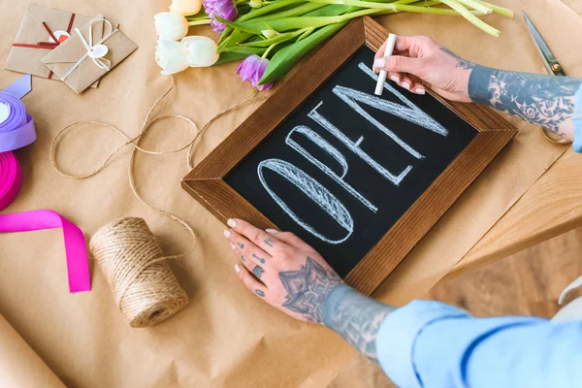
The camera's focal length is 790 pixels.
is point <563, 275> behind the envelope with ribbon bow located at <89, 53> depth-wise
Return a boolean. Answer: True
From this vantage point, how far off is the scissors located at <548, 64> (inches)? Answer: It's roughly 42.1in from the lens.
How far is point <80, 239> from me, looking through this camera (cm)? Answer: The depth is 99.1cm.
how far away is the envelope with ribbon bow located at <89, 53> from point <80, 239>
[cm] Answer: Roughly 26.0cm.
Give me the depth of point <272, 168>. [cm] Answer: About 99.8cm.
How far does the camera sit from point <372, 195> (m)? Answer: 0.995m or so.
